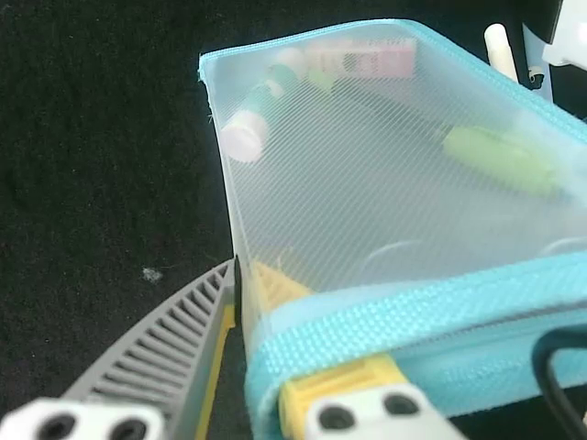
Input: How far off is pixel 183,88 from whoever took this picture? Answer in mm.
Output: 325 millimeters.
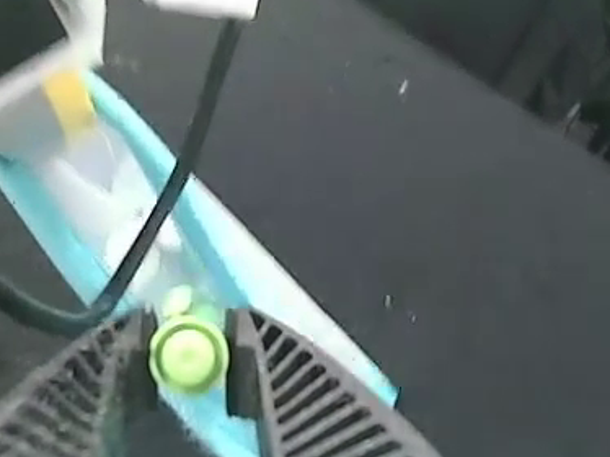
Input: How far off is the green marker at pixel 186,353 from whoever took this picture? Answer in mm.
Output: 122 millimeters.
